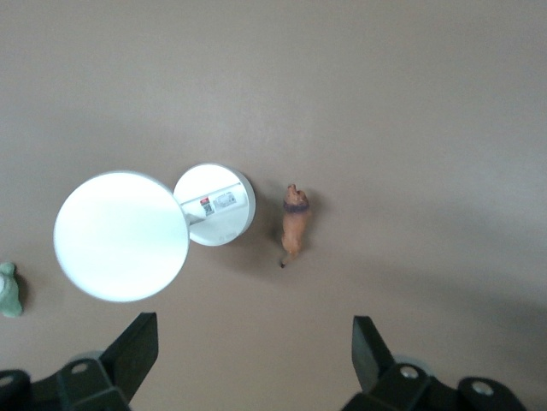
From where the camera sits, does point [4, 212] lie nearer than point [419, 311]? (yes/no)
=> No
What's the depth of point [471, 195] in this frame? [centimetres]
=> Approximately 44.0 centimeters
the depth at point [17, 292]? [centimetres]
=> Approximately 59.9 centimeters
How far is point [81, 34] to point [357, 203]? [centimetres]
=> Approximately 49.9 centimeters
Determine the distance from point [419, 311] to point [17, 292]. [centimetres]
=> Approximately 69.0 centimeters
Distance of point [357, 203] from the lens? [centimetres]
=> Approximately 47.1 centimeters
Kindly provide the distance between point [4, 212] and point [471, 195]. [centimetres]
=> Approximately 76.4 centimeters
